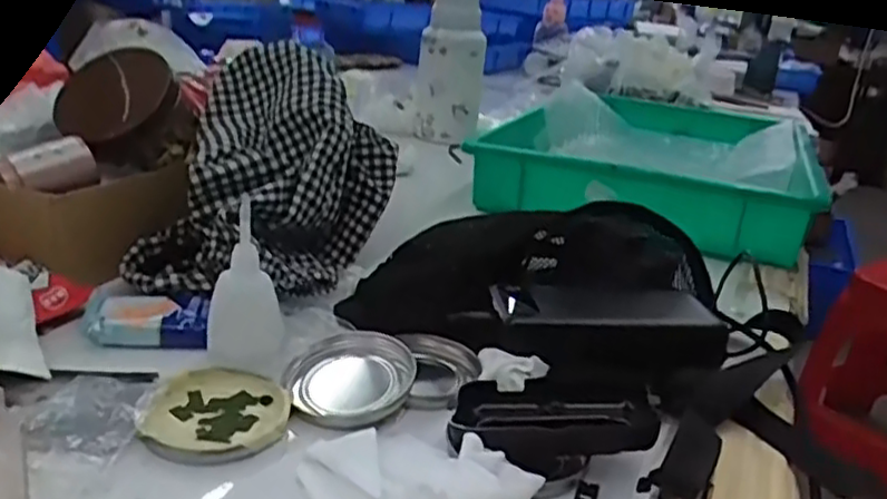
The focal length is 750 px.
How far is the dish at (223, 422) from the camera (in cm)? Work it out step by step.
Endpoints: (139, 416), (290, 416)
Real size ~ 8.4 cm
Size in pixels = 290 - 139 = 151 px
Distance from the camera = focal length * real size / size in pixels = 750 * 8.4 / 151 = 41.7 cm
